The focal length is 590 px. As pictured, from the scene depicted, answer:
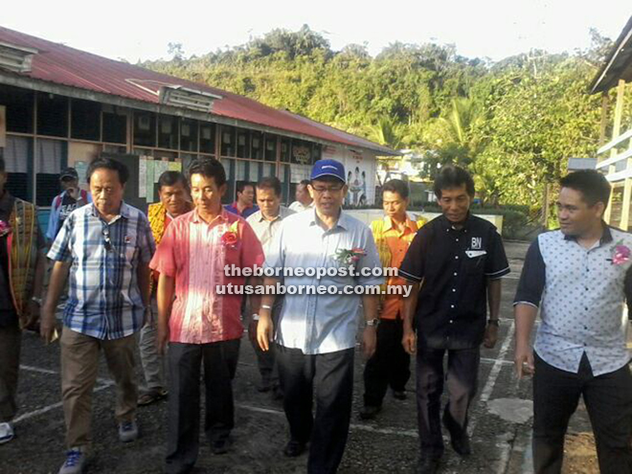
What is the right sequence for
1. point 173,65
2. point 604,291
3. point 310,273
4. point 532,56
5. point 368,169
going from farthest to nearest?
point 173,65 > point 532,56 > point 368,169 > point 310,273 > point 604,291

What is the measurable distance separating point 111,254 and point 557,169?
17.4 metres

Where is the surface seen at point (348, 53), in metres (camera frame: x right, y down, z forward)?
(3.47, -19.86, 63.44)

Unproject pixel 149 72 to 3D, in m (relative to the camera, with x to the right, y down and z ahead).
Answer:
(-4.55, -4.51, 16.08)

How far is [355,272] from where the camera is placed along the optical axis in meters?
3.46

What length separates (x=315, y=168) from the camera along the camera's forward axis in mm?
3488

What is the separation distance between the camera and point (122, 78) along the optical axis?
40.4ft

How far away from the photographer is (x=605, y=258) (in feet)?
9.17

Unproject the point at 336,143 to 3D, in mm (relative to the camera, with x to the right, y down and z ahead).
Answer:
(628, -2864, 17922)

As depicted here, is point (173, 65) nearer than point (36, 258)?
No

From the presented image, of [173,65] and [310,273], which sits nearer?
[310,273]

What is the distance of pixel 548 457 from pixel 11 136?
829 centimetres

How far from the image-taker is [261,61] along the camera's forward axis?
191 feet

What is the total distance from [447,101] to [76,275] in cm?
4708

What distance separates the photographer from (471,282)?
141 inches

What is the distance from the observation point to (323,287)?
3.36m

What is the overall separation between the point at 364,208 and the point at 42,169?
44.7ft

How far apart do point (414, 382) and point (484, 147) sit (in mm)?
23609

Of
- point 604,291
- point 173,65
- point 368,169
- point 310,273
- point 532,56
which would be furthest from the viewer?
point 173,65

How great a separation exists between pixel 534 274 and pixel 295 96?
46625 mm

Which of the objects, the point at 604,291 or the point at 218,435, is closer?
the point at 604,291

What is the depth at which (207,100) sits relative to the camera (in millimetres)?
11258

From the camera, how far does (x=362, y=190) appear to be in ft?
77.5
